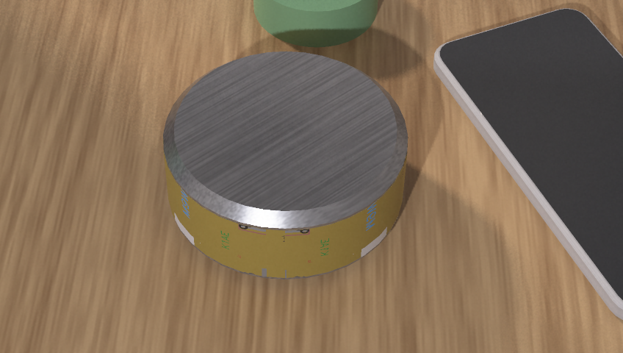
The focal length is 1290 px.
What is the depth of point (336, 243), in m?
0.43
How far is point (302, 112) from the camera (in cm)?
44.8
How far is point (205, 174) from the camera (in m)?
0.43
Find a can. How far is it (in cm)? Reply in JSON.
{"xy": [285, 164], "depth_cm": 43.2}
